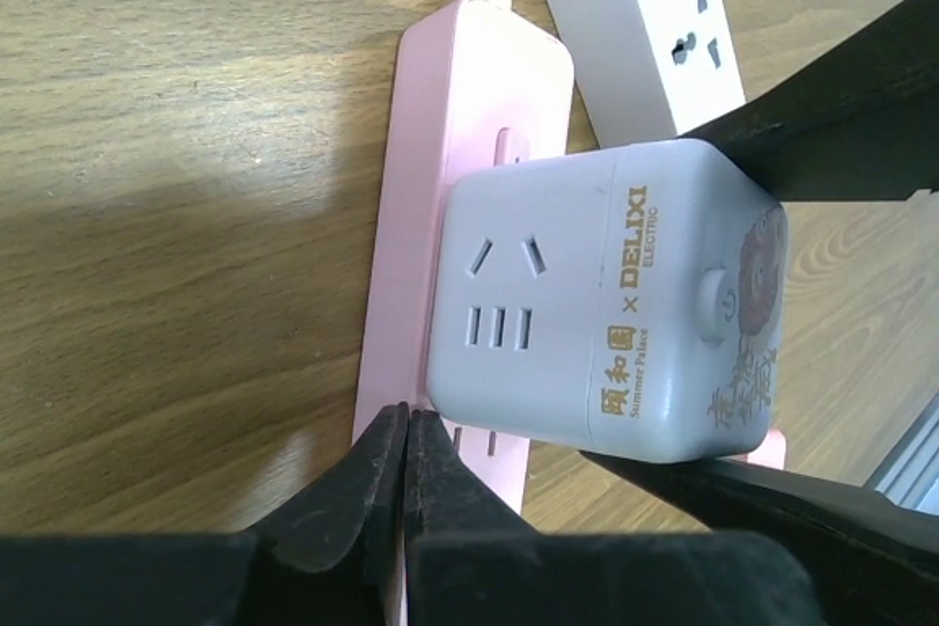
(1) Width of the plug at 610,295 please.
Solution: 7.1 cm
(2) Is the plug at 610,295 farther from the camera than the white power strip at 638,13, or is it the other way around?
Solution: the white power strip
